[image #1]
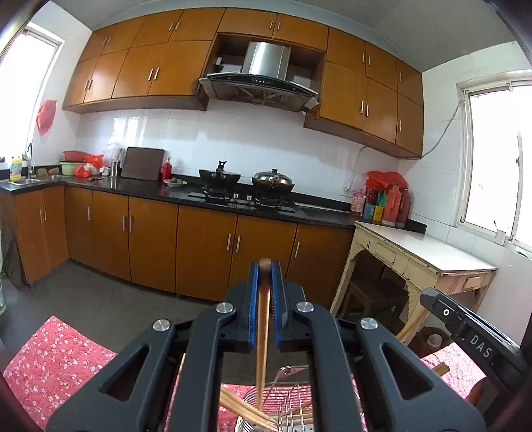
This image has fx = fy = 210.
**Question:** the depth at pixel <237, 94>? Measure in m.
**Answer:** roughly 1.40 m

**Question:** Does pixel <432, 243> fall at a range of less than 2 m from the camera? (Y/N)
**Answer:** Y

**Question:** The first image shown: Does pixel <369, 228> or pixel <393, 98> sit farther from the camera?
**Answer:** pixel <393, 98>

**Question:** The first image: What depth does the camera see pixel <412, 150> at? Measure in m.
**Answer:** roughly 1.45 m

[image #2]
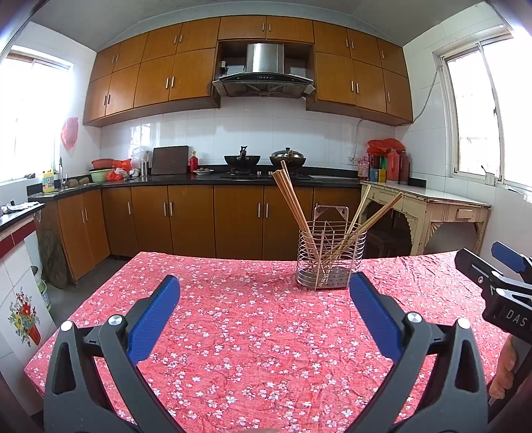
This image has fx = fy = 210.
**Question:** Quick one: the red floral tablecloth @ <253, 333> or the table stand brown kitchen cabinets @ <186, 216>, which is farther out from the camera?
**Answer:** the table stand brown kitchen cabinets

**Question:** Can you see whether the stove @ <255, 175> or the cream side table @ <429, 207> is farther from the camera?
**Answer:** the stove

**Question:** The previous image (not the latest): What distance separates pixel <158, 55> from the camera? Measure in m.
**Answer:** roughly 1.10 m

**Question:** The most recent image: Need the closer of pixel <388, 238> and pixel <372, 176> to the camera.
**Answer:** pixel <388, 238>

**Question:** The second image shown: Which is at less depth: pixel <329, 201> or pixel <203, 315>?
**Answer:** pixel <203, 315>

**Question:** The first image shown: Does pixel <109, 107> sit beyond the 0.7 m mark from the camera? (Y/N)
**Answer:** Y

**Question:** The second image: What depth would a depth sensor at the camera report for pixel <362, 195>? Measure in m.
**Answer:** roughly 1.49 m

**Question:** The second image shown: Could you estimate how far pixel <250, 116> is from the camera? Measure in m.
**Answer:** roughly 1.90 m

